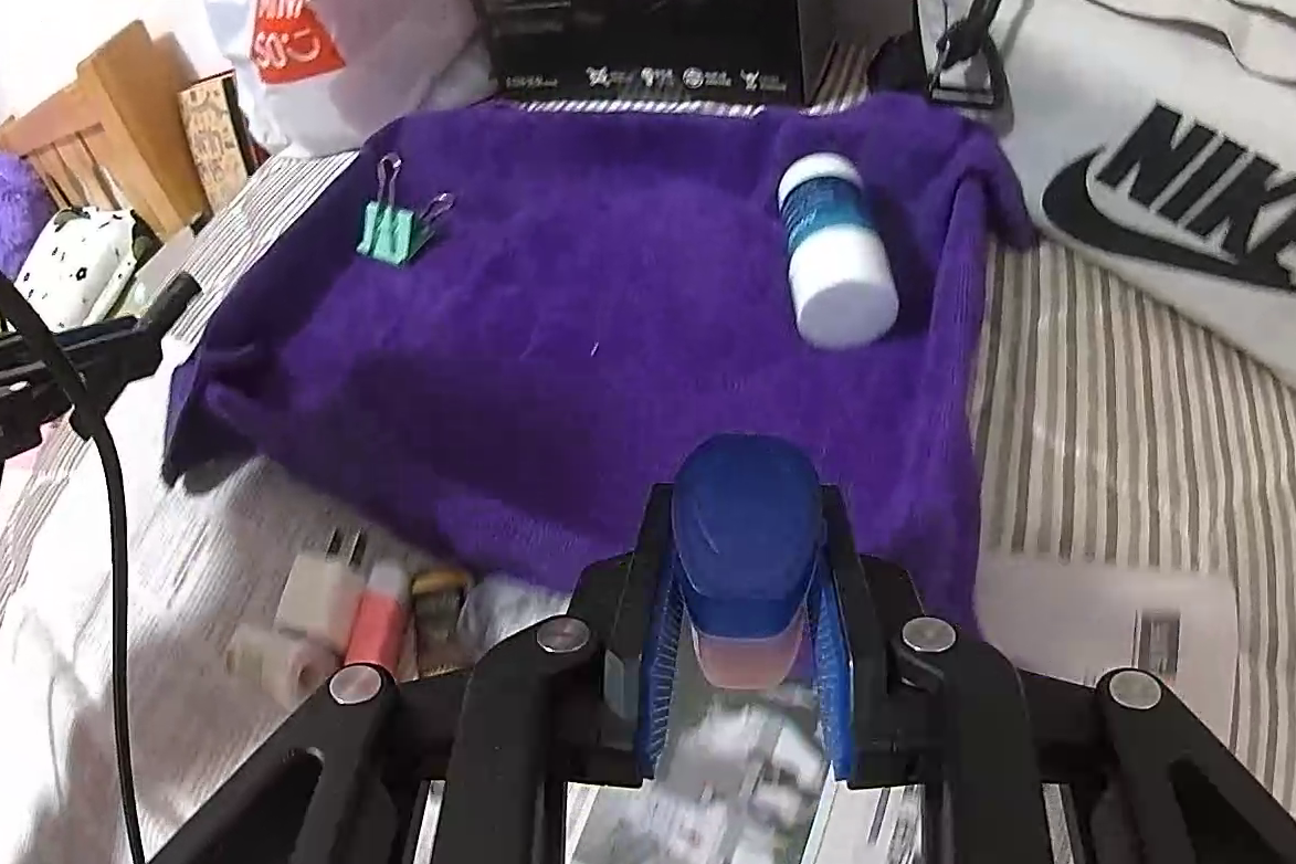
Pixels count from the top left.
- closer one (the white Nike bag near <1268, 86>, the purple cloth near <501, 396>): The white Nike bag.
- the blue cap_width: 0.023 meters.
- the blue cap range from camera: 0.101 meters.
